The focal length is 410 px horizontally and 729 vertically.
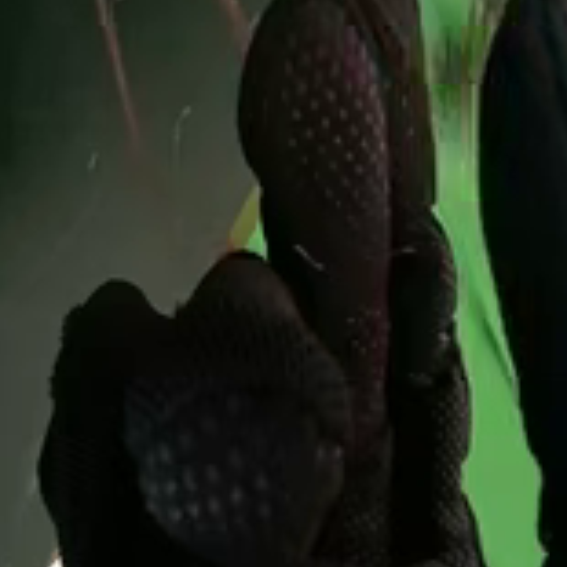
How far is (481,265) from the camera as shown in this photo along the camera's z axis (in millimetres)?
1291

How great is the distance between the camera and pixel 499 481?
4.081ft

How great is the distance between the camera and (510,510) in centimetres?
123.9

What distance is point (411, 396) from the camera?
10.1 cm

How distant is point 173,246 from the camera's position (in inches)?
8.16
